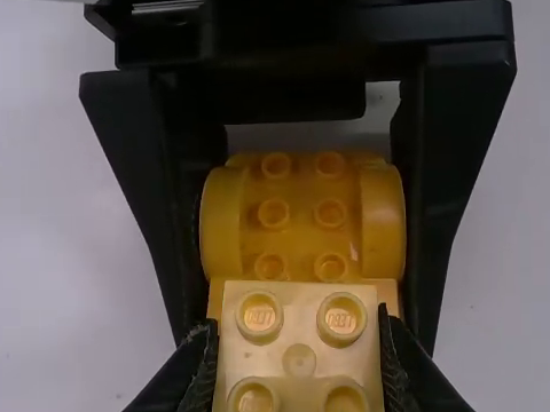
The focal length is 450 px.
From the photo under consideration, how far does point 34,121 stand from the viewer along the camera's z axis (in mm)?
187

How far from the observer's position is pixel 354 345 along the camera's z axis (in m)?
0.088

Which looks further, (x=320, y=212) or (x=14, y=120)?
(x=14, y=120)

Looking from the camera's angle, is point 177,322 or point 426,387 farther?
point 177,322

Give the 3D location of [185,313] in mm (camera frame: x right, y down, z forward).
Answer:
(-24, 28, 120)

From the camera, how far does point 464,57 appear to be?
9.0cm

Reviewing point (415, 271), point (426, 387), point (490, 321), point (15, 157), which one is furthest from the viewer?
point (15, 157)

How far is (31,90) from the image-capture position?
0.195 m

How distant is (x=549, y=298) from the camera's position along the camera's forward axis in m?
0.135

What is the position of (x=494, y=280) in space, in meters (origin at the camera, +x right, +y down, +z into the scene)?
(0.069, 0.023, 0.139)

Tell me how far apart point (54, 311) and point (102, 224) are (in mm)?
32

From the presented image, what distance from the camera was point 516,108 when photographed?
168mm

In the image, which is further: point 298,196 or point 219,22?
point 298,196

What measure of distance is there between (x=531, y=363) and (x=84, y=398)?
5.09 inches

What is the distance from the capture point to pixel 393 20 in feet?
0.296

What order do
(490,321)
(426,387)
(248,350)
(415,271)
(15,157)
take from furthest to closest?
1. (15,157)
2. (490,321)
3. (415,271)
4. (248,350)
5. (426,387)

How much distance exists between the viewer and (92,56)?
0.663 feet

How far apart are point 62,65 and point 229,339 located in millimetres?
167

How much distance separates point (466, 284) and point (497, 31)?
0.080 m

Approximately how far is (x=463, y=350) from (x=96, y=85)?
0.399 feet

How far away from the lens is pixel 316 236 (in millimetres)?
124

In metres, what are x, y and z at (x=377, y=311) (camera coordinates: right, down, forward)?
(0.021, 0.022, 0.092)

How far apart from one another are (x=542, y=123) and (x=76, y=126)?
0.602ft
